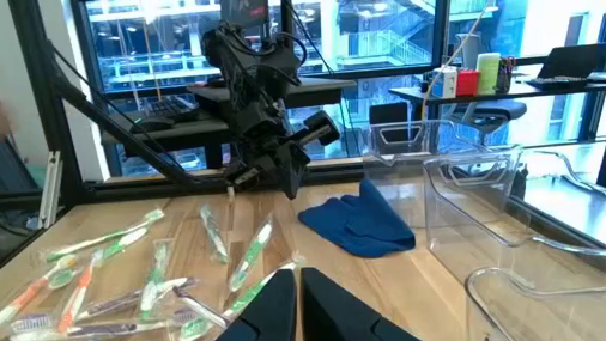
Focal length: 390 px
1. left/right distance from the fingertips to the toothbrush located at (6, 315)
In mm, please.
280 to the left
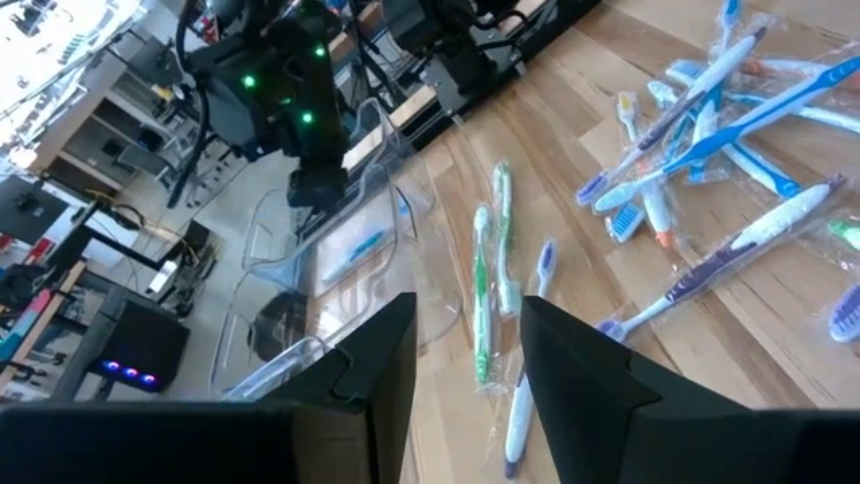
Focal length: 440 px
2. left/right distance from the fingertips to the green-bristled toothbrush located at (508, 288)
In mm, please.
54 to the right
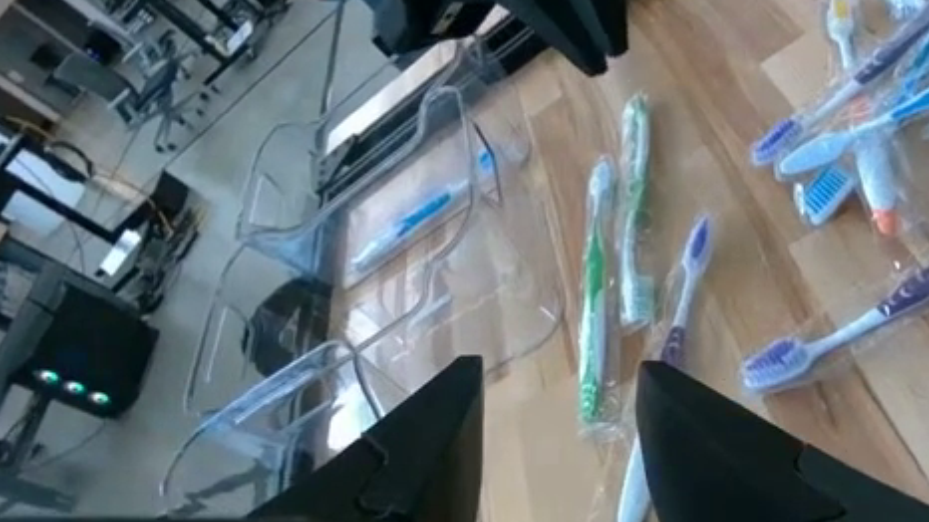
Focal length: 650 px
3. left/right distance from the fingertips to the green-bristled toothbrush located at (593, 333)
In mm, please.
39 to the right
